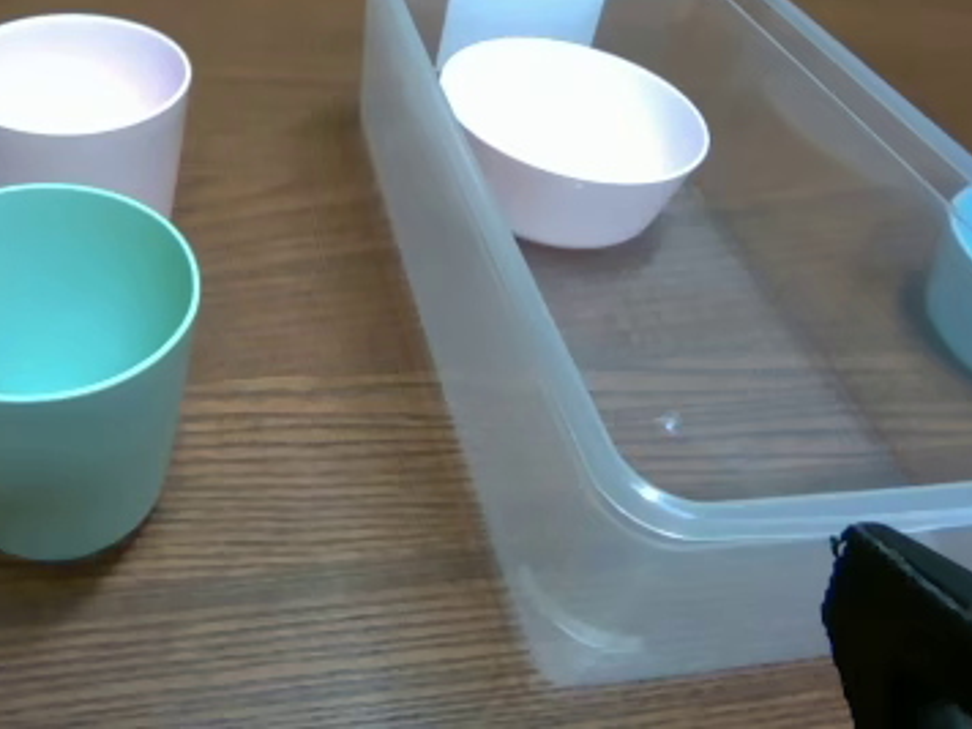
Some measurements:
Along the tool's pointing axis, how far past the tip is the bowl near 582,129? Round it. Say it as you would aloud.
Thirty-four centimetres.
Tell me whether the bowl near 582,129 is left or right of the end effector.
Right.
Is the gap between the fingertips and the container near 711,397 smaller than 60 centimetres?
Yes.
